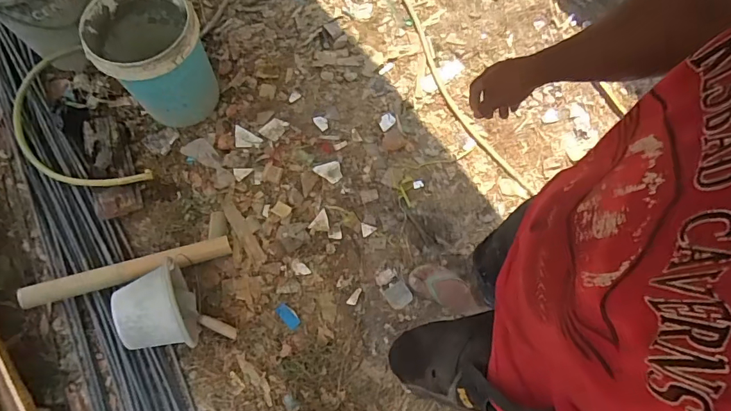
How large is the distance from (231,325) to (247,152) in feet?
1.978

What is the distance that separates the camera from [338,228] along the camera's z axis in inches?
59.73

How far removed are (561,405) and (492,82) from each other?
470 mm

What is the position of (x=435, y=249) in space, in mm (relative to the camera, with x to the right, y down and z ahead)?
(234, 149, 1498)

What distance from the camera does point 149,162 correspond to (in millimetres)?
1572

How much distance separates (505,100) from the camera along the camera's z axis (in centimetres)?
70.3

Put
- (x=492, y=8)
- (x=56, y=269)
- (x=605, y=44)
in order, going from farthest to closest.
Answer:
(x=492, y=8)
(x=56, y=269)
(x=605, y=44)

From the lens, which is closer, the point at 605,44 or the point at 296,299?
the point at 605,44

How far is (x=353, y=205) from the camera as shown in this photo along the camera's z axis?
1.547m

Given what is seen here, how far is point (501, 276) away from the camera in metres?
0.627

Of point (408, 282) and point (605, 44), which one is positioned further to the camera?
point (408, 282)

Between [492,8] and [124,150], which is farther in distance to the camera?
[492,8]

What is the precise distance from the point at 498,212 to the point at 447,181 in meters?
0.207

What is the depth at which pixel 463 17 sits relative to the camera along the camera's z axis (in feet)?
5.844

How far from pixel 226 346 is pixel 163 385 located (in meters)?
0.204

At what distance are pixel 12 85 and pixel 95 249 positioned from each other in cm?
74.3

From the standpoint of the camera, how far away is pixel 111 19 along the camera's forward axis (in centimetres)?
143.8

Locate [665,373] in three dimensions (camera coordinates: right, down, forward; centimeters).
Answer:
(17.2, 9.6, 25.7)

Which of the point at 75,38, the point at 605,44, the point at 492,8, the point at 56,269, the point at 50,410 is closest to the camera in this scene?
the point at 605,44

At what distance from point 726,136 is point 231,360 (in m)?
1.359

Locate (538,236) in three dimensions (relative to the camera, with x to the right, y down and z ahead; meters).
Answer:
(0.174, 0.031, 0.452)

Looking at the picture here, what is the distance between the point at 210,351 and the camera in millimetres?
1360

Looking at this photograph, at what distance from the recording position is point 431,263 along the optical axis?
57.24 inches
